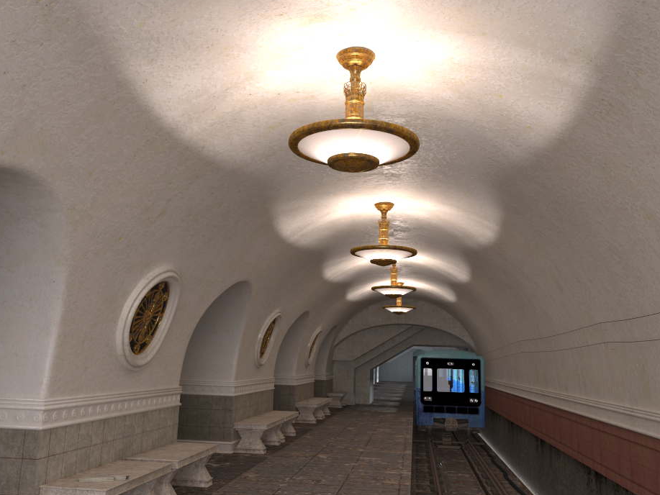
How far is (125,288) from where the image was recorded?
6591mm

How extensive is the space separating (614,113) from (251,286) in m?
7.21

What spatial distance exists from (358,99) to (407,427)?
13.2 metres

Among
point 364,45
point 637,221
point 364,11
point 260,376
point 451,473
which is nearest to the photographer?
point 364,11

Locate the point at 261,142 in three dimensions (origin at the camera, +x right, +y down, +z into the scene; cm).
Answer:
(-69, -106, 640)

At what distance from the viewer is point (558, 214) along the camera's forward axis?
22.5 ft

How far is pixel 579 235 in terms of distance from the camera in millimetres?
6796

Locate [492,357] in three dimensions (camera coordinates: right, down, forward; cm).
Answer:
(486, 330, 1917)

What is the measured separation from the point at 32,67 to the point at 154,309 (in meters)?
4.06

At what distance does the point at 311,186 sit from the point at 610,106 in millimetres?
4464

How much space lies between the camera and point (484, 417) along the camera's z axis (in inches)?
804

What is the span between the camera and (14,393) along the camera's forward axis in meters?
5.60

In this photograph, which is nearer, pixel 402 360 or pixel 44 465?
pixel 44 465

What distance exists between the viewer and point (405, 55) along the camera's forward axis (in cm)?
498

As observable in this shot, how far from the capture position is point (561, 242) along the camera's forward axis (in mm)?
7433

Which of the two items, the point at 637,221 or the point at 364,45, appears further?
the point at 637,221

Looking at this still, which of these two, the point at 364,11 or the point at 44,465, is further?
the point at 44,465

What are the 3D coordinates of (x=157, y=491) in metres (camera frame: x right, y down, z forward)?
(-1.90, 2.70, 7.08)

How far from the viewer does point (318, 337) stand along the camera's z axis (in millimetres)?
19370

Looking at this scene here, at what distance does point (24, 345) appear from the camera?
18.5 ft

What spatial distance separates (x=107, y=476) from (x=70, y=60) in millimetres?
3843

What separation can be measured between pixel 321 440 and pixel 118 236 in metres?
8.68

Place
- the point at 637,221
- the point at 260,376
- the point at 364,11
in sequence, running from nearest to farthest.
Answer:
the point at 364,11 < the point at 637,221 < the point at 260,376
